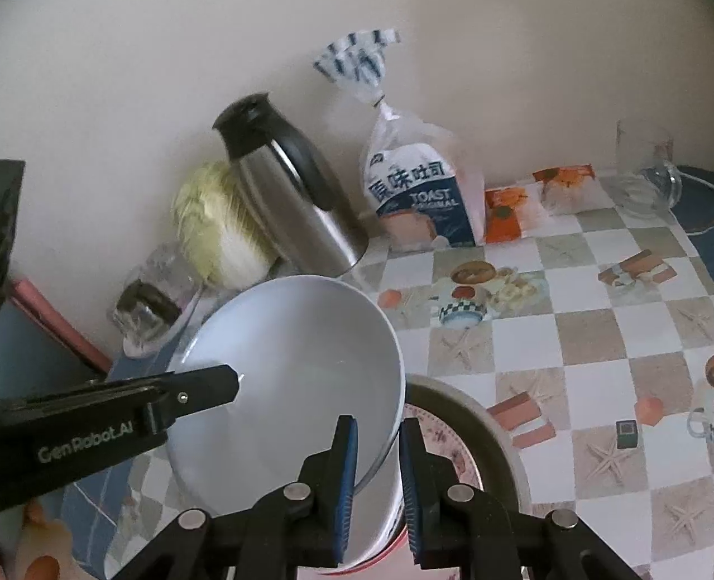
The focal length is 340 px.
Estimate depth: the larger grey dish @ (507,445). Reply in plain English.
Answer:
That's 191 mm.
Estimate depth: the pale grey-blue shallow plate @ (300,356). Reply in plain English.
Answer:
That's 170 mm.
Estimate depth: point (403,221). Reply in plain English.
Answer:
That's 416 mm.
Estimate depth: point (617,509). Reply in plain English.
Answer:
That's 161 mm.
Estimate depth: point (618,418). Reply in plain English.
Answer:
That's 209 mm.
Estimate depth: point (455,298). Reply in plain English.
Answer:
That's 372 mm.
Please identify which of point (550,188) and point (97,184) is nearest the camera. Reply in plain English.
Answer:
Point (550,188) is closer.
